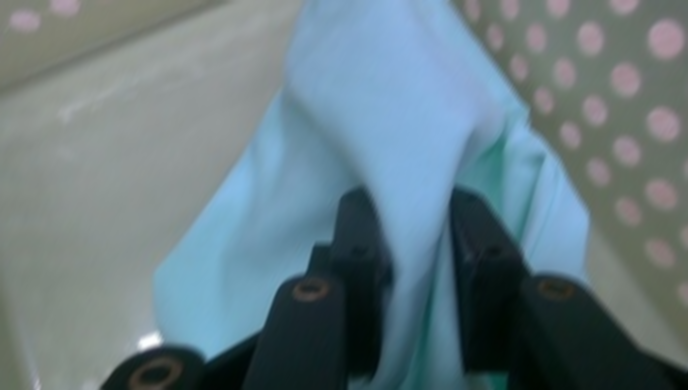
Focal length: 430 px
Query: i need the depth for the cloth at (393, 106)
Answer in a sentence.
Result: In this image, the depth of the cloth at (393, 106) is roughly 3.9 in.
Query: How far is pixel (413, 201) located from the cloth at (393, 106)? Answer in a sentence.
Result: The distance separating pixel (413, 201) and the cloth at (393, 106) is roughly 1.0 in.
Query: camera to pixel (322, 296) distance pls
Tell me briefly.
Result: The image puts pixel (322, 296) at a depth of 2.8 in.
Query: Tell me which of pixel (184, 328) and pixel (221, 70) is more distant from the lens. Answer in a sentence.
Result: Depth comparison of pixel (184, 328) and pixel (221, 70): the farther is pixel (221, 70).
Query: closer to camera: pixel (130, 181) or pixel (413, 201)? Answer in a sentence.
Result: Pixel (130, 181) and pixel (413, 201) differ in depth, and the closer of them is pixel (413, 201).
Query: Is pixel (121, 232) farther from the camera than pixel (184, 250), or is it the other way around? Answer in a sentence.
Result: Of pixel (121, 232) and pixel (184, 250), the one farther from the camera is pixel (121, 232).
